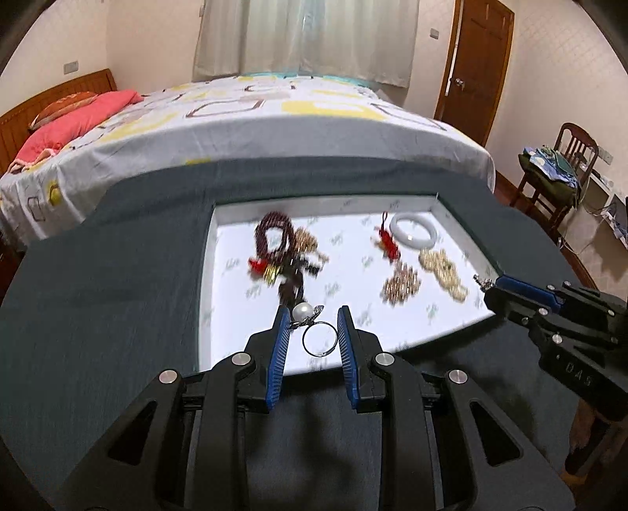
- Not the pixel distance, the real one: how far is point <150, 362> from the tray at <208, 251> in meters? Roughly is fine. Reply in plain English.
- Close to 0.13 m.
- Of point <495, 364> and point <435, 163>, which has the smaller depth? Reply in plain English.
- It looks like point <495, 364> is nearer.
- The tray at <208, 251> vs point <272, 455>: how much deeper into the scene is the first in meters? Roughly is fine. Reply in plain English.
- About 0.11 m further away.
